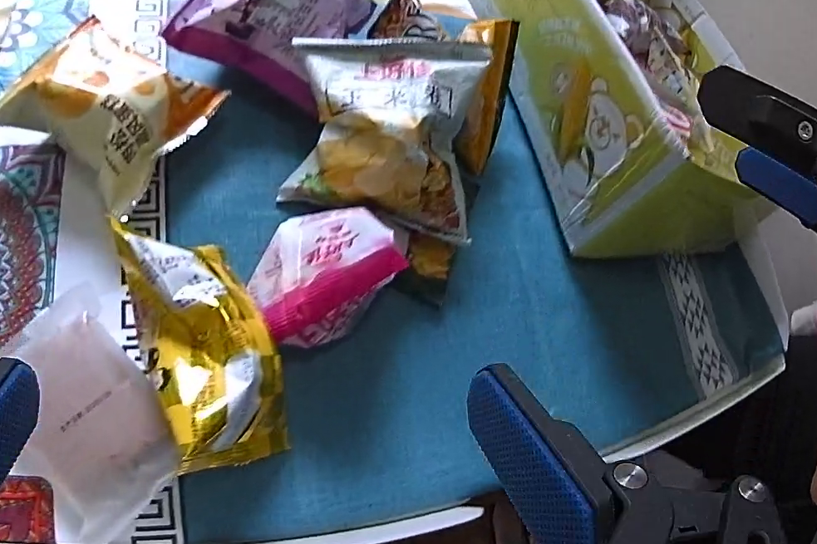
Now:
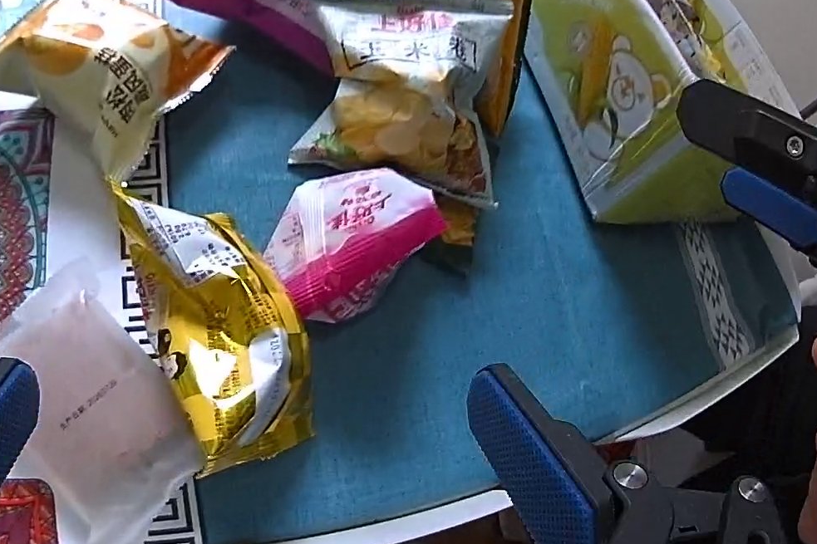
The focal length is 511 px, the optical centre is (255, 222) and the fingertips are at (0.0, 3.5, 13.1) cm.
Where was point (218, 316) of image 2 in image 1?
[200, 338]
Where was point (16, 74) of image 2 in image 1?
[30, 114]
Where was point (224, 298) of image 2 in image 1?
[205, 323]
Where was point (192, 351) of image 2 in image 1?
[177, 368]
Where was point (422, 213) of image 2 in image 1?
[383, 253]
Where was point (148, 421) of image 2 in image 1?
[138, 429]
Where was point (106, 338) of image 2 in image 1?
[105, 355]
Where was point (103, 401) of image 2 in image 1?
[99, 409]
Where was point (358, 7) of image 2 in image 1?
[343, 55]
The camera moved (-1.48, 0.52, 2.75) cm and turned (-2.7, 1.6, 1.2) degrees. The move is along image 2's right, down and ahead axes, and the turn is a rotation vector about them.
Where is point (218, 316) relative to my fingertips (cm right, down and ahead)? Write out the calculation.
Match in image 1: (200, 338)
Lens distortion: small
With the camera's turn undone = (200, 338) rotated by (2.7, -1.6, -1.2) degrees = (188, 315)
Parallax in x = 188 - 218 = -30 px
Pixels from centre = 188 - 255 = -67 px
Depth = (focal length × move right - pixels from centre × move ahead) / parallax = (511 × (-1.48) - (-67) × 2.75) / (-30) = (-756.28 - (-184.25)) / (-30) = -572.03 / (-30) = 19.1 cm
Right of the camera = (x - centre x) × depth / focal length = (218 - 255) × 19.1 / 511 = -1.4 cm
Down from the camera = (y - centre y) × depth / focal length = (316 - 222) × 19.1 / 511 = 3.5 cm
Offset = (right, down, depth) - fingertips = (-1.4, 3.5, 19.1) - (0.0, 3.5, 13.1) = (-1.4, 0.0, 6.0) cm
Would closing now pinch that exact spot? no
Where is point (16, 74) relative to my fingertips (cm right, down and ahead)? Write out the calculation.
Match in image 1: (30, 114)
Lens distortion: too large to triangulate
Depth ≈ 24.5 cm
Right of the camera ≈ -12.9 cm
Down from the camera ≈ -8.0 cm
Offset = (right, down, depth) - fingertips = (-12.9, -8.0, 24.5) - (0.0, 3.5, 13.1) = (-12.9, -11.5, 11.4) cm
Would closing now pinch that exact spot? no
